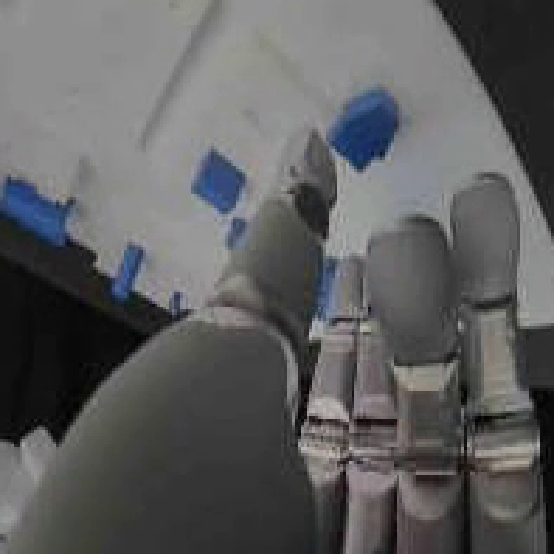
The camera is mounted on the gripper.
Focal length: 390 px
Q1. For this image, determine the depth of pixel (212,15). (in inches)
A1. 5.4 in

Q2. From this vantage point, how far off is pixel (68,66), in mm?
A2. 164 mm

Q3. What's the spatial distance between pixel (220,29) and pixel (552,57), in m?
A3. 0.122 m

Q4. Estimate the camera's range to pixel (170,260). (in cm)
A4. 33.3 cm

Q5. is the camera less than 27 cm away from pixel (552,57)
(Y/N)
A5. Y

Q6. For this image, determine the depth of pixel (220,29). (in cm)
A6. 14.1 cm

